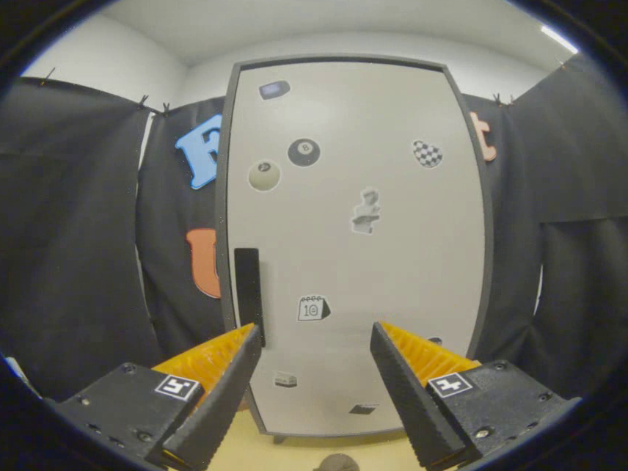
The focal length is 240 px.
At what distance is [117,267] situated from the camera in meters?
0.734

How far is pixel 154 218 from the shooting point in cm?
85.8

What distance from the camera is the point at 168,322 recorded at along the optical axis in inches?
32.56

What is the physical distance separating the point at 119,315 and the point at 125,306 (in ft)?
0.173

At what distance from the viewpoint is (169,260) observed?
83.9 cm

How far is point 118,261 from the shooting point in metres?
0.743

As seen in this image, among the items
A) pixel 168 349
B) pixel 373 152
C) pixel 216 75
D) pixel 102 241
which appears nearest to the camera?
pixel 373 152

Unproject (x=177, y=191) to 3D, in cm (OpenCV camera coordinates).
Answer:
(-57.3, -21.8, 88.6)

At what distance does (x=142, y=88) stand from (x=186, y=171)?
700mm

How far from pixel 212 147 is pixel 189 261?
1.803ft

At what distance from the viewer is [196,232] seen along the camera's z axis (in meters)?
0.850

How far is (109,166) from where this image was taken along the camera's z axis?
703 millimetres

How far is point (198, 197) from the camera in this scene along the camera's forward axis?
87.9 cm

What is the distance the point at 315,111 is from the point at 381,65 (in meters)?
0.173

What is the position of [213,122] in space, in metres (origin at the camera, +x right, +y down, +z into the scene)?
(-0.450, -0.589, 0.903)

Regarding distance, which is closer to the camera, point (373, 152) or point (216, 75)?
point (373, 152)

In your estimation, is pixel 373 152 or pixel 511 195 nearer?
pixel 373 152

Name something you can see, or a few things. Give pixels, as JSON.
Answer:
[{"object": "dark vertical handle", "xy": [248, 289]}, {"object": "yellowish floor", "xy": [265, 466]}, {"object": "shoe cabinet", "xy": [356, 244]}]
